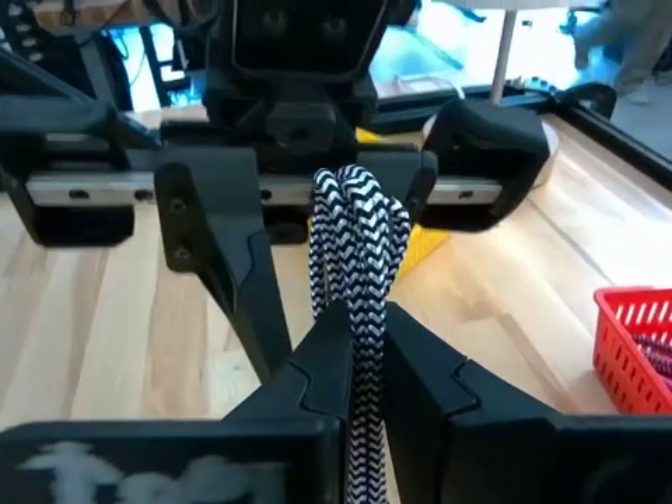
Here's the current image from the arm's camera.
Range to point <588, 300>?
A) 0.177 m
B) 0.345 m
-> B
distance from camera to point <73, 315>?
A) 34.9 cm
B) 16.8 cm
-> A
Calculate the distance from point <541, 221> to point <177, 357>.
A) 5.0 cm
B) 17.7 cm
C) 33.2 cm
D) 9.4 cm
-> C
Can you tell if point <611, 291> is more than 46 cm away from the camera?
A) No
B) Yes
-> A
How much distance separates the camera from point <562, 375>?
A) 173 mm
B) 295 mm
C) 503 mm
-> B
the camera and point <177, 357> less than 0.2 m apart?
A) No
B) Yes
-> A
